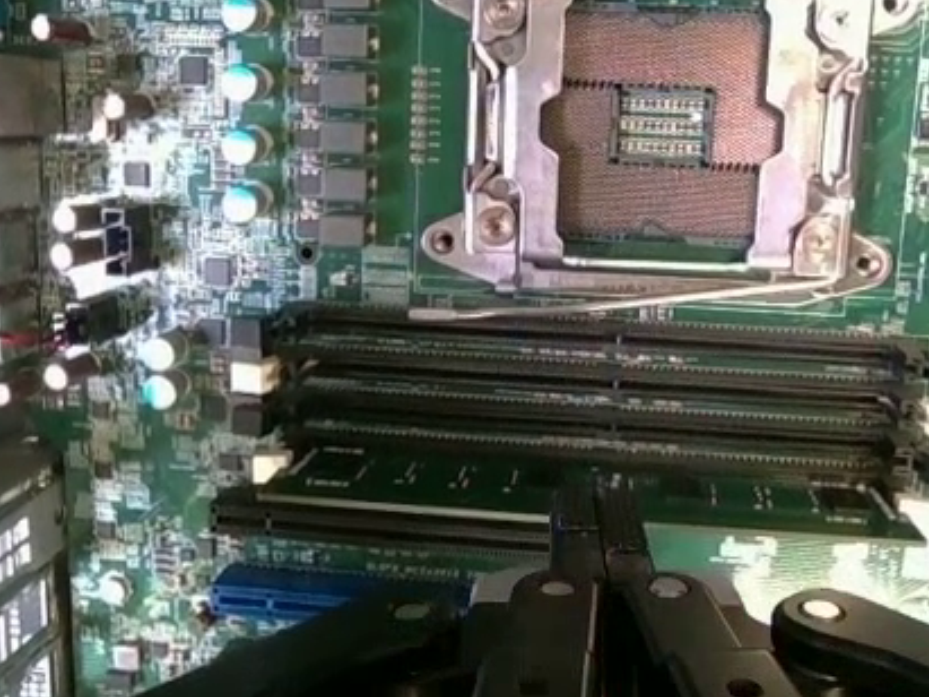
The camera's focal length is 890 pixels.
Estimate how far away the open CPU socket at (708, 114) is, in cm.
18.7
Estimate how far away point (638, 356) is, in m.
0.200
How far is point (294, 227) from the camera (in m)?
0.204
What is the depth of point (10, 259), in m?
0.202
